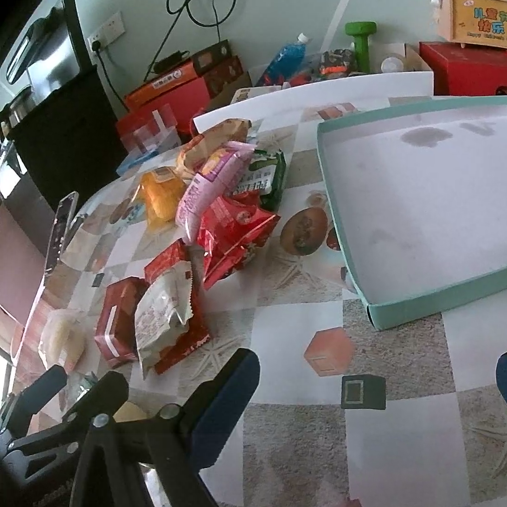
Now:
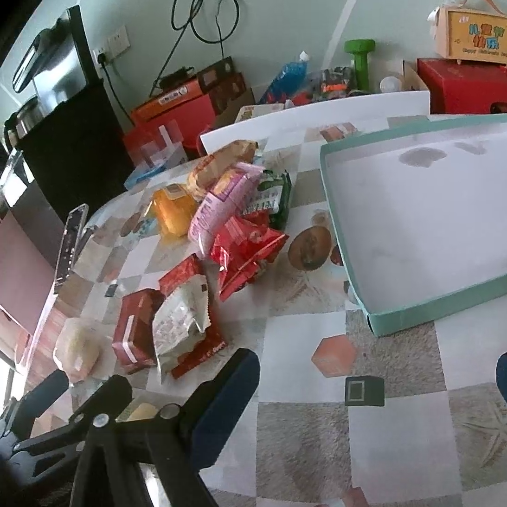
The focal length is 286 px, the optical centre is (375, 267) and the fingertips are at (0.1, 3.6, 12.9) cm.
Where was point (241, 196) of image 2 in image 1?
[231, 176]
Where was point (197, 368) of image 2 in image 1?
[181, 363]
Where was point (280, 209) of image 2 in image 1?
[273, 190]
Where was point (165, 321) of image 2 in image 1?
[146, 312]
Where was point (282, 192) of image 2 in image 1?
[276, 171]
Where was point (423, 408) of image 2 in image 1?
[429, 411]
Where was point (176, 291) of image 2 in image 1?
[159, 278]
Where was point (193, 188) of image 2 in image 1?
[181, 169]
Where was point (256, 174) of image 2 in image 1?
[247, 152]
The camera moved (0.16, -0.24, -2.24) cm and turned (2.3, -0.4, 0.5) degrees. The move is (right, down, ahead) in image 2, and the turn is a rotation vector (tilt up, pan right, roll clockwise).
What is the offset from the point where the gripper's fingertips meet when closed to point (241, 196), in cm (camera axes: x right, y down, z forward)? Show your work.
Same point in image 1: (231, 176)
Lens distortion: too large to triangulate
Estimated depth ≈ 24.8 cm
Right of the camera ≈ -12.9 cm
Down from the camera ≈ -6.8 cm
Offset = (right, down, depth) - fingertips = (-12.9, -6.8, 24.8) - (0.1, 3.6, 12.9) = (-13.0, -10.4, 11.9) cm
Between the fingers? no
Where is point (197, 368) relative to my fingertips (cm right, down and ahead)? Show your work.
Same point in image 1: (181, 363)
Lens distortion: too large to triangulate
Estimated depth ≈ 18.4 cm
Right of the camera ≈ -14.1 cm
Down from the camera ≈ 8.0 cm
Offset = (right, down, depth) - fingertips = (-14.1, 8.0, 18.4) - (0.1, 3.6, 12.9) = (-14.2, 4.4, 5.5) cm
Between the fingers? no
